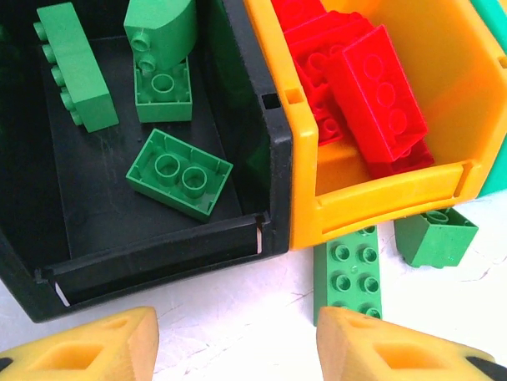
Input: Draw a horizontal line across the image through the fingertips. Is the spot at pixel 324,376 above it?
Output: No.
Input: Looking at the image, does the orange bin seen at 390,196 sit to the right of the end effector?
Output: Yes.
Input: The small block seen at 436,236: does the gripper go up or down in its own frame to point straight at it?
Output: Down.
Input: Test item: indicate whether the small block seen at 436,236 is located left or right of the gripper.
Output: Right.
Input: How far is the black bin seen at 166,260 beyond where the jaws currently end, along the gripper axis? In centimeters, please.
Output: ~5.3 centimeters.
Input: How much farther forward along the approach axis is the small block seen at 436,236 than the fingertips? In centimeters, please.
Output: ~8.9 centimeters.
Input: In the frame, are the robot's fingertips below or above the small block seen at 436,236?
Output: Below.
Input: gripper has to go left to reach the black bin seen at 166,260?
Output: Yes.
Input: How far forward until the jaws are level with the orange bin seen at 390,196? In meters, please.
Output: ~0.086 meters.
